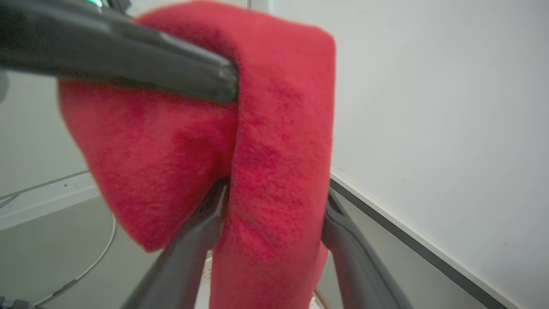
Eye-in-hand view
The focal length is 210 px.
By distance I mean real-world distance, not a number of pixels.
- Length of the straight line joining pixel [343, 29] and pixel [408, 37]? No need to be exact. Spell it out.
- Twenty-one centimetres
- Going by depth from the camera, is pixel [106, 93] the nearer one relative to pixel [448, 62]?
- Yes
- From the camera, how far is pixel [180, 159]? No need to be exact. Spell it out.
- Eight centimetres
